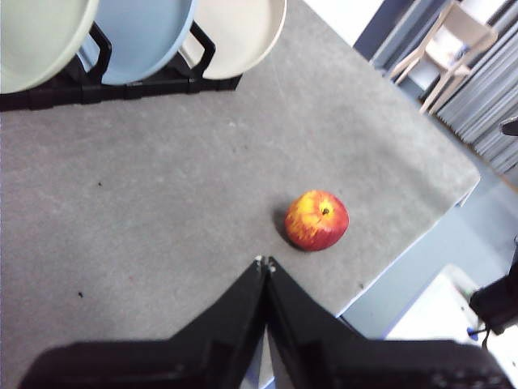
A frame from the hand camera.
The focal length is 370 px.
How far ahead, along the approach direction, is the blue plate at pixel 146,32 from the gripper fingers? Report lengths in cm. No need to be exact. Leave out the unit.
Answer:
35
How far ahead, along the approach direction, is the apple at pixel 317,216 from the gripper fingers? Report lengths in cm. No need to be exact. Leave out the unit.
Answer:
27
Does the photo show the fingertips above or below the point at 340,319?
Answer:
Above.
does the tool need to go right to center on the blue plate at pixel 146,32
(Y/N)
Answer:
N.
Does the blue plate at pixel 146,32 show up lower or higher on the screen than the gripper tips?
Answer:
Higher.
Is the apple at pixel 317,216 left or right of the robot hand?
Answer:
right
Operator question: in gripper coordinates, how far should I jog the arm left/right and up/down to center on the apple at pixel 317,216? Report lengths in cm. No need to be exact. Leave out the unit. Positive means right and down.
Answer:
(6, 10)
